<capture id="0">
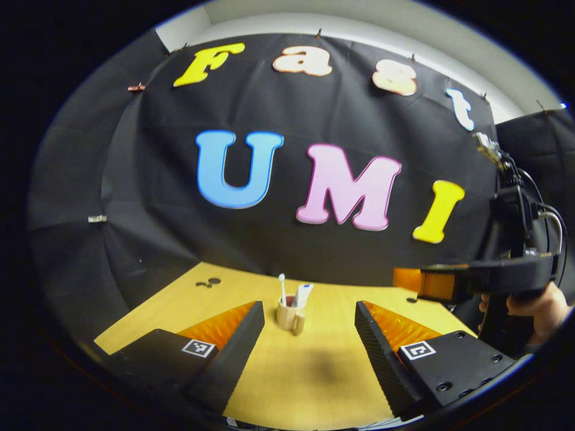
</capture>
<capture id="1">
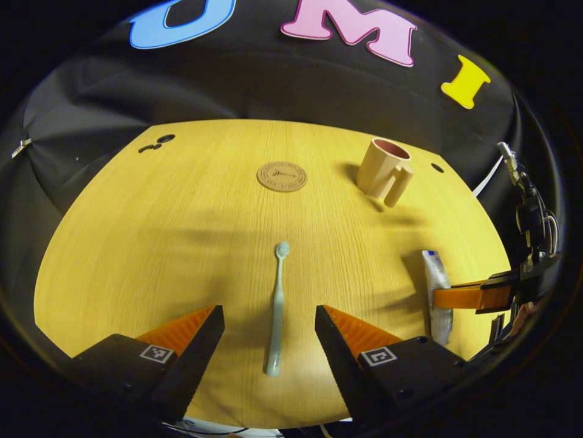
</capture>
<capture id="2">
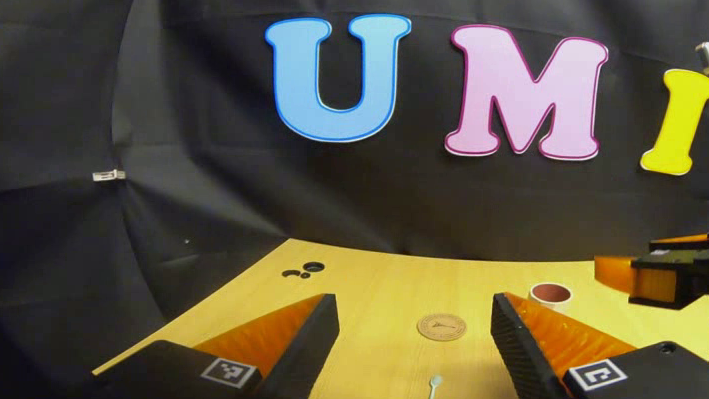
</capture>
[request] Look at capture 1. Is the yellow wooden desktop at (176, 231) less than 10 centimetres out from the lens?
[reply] No
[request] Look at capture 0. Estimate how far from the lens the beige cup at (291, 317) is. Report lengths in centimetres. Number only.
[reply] 47.3
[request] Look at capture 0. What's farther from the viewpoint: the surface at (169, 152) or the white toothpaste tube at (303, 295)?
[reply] surface at (169, 152)
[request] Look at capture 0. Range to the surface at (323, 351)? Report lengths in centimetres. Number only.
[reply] 37.7
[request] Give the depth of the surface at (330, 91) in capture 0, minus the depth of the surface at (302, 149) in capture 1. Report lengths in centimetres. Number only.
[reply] 14.6
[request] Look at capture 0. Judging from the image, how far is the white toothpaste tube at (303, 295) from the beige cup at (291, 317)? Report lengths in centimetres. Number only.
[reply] 8.7
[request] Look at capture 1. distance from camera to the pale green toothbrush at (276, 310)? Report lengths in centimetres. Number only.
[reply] 18.2
